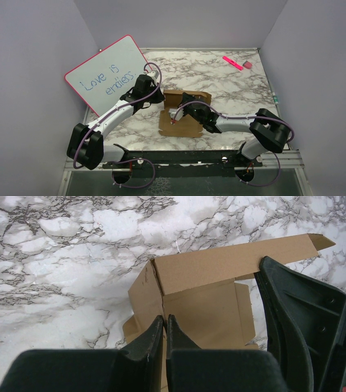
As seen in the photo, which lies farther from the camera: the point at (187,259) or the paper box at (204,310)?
The paper box at (204,310).
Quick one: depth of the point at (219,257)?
Roughly 6.1 in.
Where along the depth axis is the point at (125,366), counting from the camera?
Roughly 1.6 in.
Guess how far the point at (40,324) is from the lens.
Roughly 8.1 in.
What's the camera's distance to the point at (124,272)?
Roughly 9.6 in.
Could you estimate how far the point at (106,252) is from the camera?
Roughly 9.2 in.
